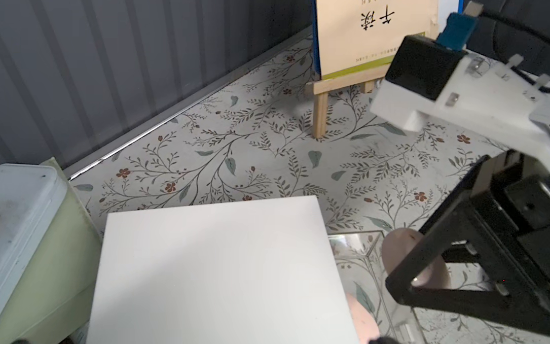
Prompt: Check whether the distance from the camera to the pale green box at x=50, y=280 exceeds 54 cm. Reply YES or NO.
Response: NO

Prompt: From the camera, how far is the point at x=52, y=205? Report lengths in cm. Leave out the unit.
Response: 29.2

Prompt: Compute the depth of the point at x=86, y=84 in camera coordinates. Report lengths in cm. Leave out the unit.
Response: 43.2

